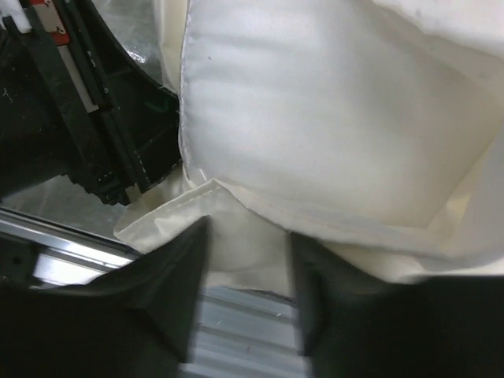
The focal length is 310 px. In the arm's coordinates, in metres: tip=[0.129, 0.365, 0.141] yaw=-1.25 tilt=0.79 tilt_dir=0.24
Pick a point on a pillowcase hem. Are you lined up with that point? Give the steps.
Pillowcase hem: pixel (233, 229)
Going straight down, the gripper lands at: (247, 225)
Error right in the picture ≈ -0.007 m
Error up in the picture ≈ -0.001 m
Picture right, in the arm's axes = (cos(yaw), sin(yaw)) = (cos(-1.25), sin(-1.25)) = (0.315, -0.949)
Picture up, in the arm's axes = (-sin(yaw), cos(yaw)) = (0.949, 0.315)
Move = error right · picture right + error up · picture up = -0.007 · (0.315, -0.949) + (-0.001) · (0.949, 0.315) = (-0.003, 0.006) m
Target = tip + move = (0.129, 0.365) + (-0.003, 0.006) = (0.126, 0.371) m
Distance to move = √((-0.003)² + 0.006²) = 0.007 m
Lined up (within 0.02 m)? 0.007 < 0.02, so yes
